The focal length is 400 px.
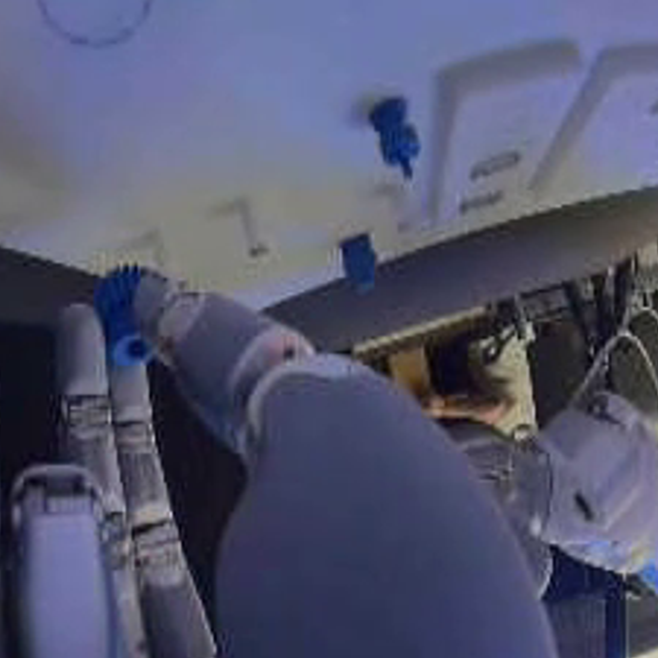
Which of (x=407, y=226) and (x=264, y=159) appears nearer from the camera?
(x=264, y=159)

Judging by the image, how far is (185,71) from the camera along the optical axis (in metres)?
0.098

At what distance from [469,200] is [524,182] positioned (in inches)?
1.39

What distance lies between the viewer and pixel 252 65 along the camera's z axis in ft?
0.346

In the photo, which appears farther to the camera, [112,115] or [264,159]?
[264,159]

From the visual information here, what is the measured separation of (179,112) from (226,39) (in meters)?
0.026

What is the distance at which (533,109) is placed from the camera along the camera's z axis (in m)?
0.149

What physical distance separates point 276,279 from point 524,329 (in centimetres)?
119.6

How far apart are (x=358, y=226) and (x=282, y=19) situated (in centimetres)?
14.1

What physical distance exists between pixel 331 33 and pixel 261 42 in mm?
19

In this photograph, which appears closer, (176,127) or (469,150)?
(176,127)

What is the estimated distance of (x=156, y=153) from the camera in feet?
0.397

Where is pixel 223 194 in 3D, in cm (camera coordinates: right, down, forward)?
(-4.1, -4.5, 15.8)

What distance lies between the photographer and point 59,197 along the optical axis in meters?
0.115

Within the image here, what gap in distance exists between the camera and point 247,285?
264 mm

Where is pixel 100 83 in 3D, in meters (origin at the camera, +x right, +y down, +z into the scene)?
(-0.054, -0.055, 0.087)

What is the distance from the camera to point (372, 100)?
137 mm

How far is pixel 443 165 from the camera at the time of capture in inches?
7.11

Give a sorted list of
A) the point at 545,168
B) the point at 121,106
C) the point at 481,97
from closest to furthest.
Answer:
the point at 121,106 → the point at 481,97 → the point at 545,168

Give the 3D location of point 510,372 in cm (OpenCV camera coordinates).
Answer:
(74.2, 11.0, 156.4)

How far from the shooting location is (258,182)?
0.528ft

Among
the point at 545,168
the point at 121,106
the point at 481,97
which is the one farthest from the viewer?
the point at 545,168

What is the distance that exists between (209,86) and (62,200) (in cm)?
6.2
